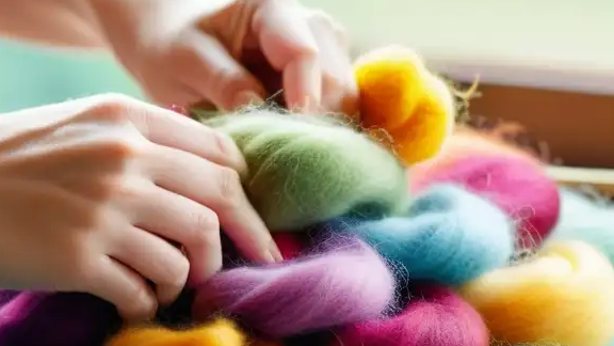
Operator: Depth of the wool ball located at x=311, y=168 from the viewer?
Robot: ~83.2 cm
